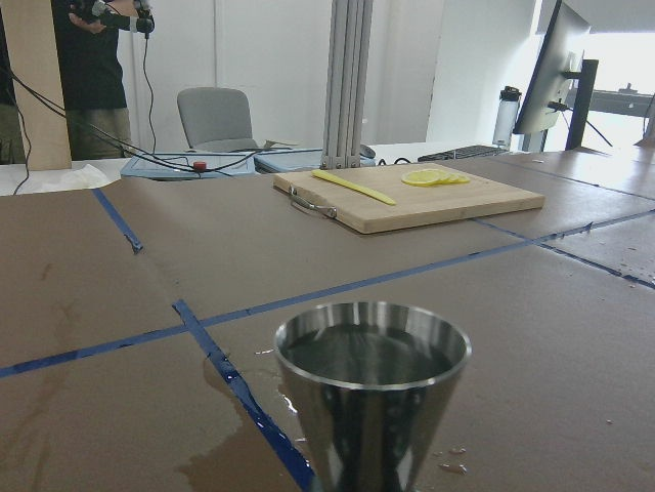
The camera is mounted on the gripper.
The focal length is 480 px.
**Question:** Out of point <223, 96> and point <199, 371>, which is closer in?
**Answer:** It's point <199, 371>.

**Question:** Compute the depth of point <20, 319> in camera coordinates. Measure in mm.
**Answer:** Roughly 336 millimeters.

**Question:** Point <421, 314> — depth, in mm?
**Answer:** Roughly 208 millimeters.

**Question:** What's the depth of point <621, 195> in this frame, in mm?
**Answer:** The depth is 817 millimeters.

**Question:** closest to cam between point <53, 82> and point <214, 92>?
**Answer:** Should be point <53, 82>.

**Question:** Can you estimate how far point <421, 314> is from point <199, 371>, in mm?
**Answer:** ~155 millimeters

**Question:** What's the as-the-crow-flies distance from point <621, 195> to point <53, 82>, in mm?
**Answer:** Best guess: 1206 millimeters.

